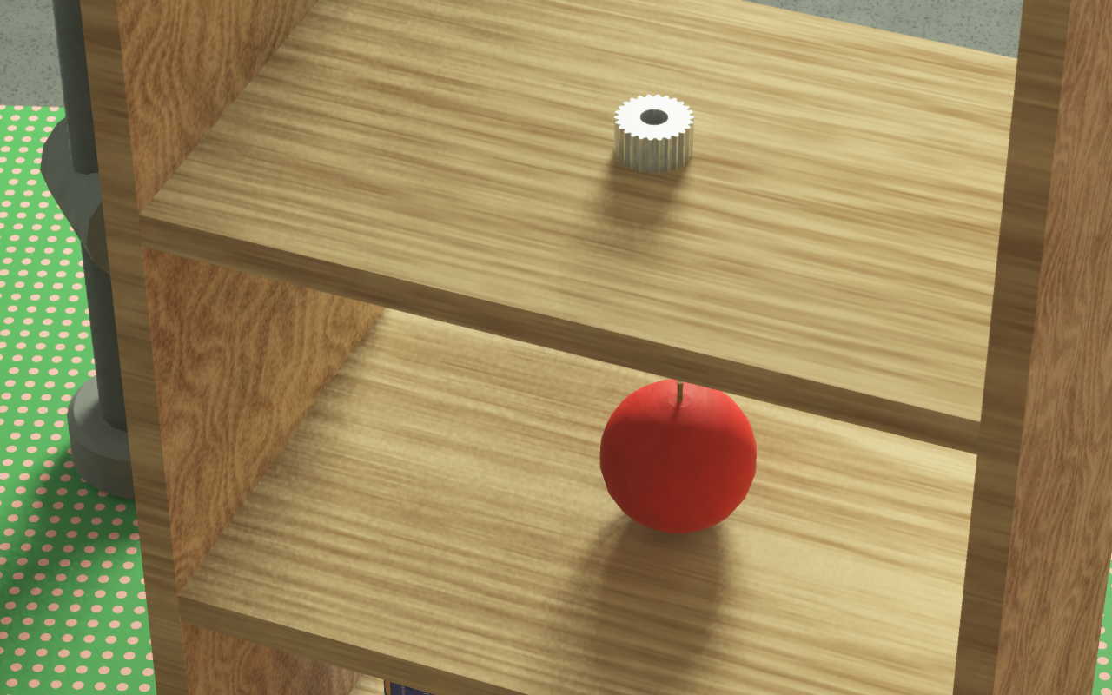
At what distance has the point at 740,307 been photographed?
49.03 inches

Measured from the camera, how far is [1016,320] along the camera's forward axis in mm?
1158

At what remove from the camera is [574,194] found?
130.2cm

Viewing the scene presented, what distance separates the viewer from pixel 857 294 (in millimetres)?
1251

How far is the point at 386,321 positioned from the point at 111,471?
0.928 feet

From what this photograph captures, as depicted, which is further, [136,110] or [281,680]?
[281,680]

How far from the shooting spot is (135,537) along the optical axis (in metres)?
1.778

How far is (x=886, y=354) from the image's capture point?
4.013 feet

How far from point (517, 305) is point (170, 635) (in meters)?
0.283

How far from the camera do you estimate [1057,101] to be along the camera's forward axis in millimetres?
1097

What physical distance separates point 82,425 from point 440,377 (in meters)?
0.333

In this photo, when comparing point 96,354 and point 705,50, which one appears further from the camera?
point 96,354

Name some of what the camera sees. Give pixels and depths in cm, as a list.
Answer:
- gear (653, 134): 130.6 cm

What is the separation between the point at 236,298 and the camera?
4.609 feet

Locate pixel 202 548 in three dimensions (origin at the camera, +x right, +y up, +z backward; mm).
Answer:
(-154, -88, -1435)

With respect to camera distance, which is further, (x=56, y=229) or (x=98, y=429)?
(x=56, y=229)

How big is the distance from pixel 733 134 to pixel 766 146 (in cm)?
1.6

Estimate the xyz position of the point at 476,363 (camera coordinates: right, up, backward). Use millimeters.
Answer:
(-37, -8, -1544)
